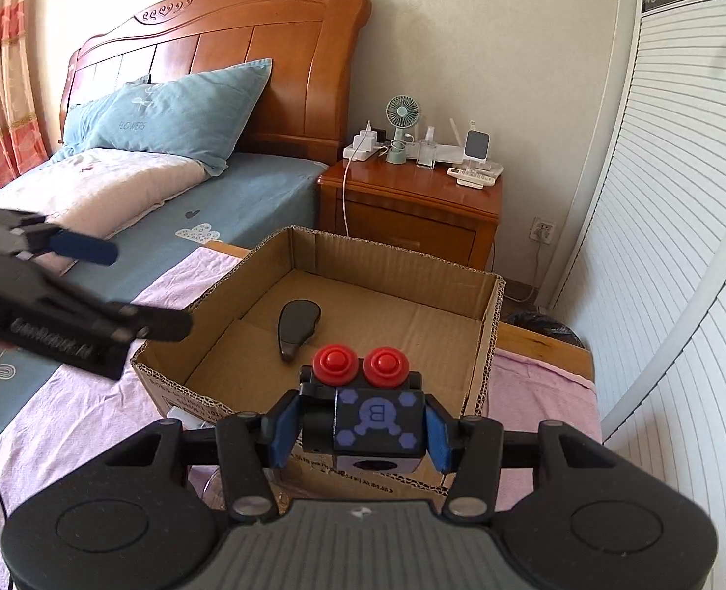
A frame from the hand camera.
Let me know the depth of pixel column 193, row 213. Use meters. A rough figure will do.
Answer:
Approx. 0.78 meters.
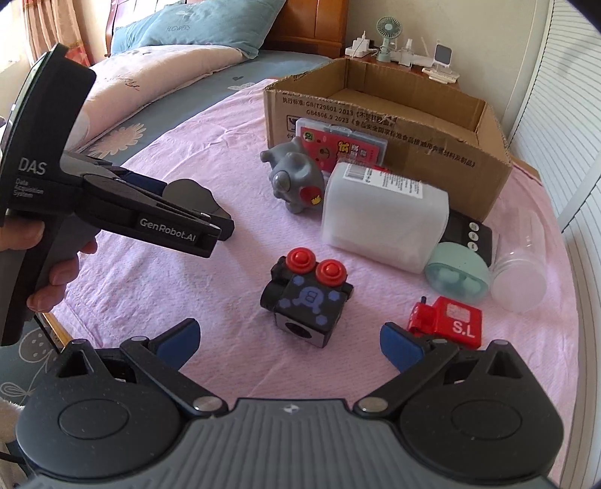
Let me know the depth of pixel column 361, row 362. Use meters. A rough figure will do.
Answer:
Approx. 0.16 meters.
